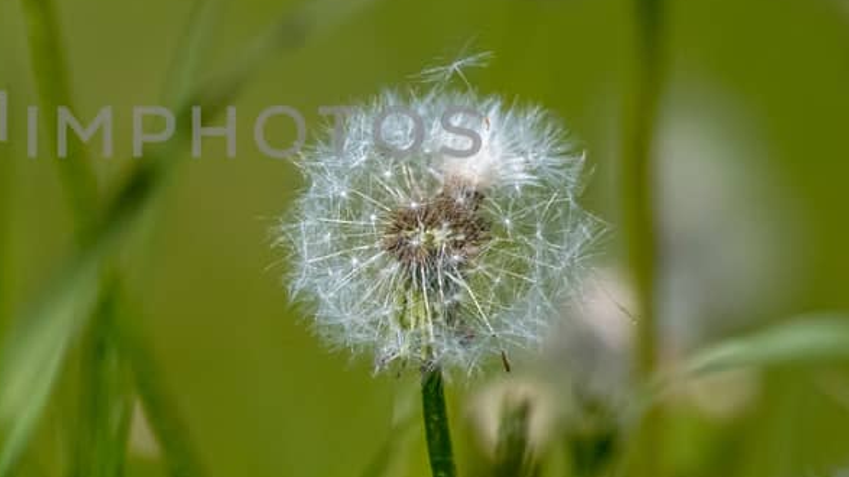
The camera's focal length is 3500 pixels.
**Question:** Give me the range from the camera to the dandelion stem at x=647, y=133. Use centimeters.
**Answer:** 61.3 cm.

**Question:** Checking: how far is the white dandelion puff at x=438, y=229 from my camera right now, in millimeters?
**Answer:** 440 mm.

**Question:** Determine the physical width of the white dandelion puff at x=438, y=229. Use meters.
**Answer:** 0.038 m.

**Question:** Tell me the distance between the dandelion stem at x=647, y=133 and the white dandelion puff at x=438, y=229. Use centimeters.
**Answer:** 18.0 cm.

